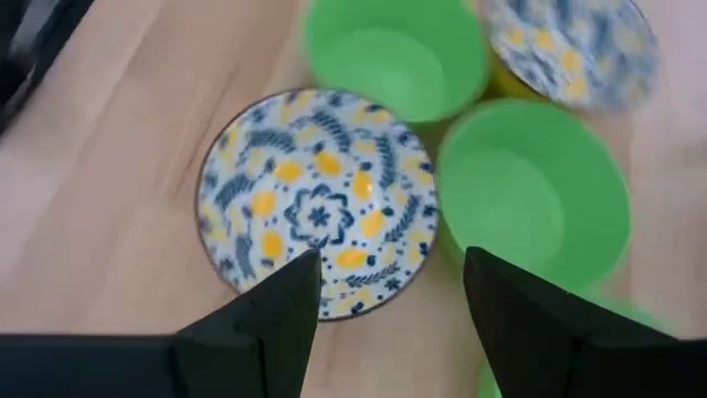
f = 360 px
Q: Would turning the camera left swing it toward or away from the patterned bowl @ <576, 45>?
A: away from
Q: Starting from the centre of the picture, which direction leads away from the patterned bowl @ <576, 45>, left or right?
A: left
